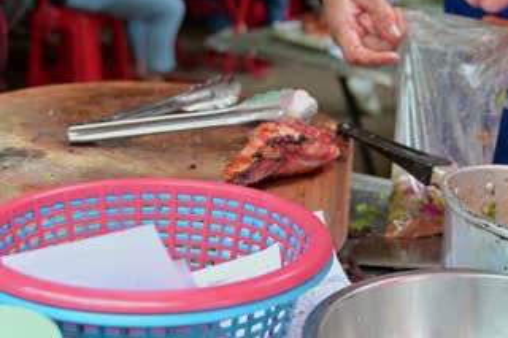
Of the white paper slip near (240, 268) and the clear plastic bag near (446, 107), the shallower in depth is the white paper slip.
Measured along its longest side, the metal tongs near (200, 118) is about 0.24 metres.
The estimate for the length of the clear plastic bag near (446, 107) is 0.22 metres.
